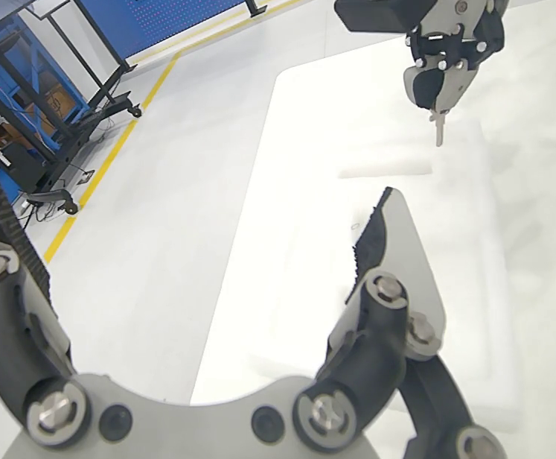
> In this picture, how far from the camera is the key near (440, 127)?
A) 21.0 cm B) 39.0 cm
B) 39.0 cm
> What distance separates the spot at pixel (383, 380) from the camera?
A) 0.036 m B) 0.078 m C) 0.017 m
B) 0.078 m
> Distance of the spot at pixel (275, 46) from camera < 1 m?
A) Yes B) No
B) No
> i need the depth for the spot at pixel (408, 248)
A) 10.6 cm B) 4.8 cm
A) 10.6 cm
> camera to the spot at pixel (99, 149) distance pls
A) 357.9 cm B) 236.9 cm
B) 236.9 cm
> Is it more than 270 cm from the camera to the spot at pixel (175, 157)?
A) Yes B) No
B) No
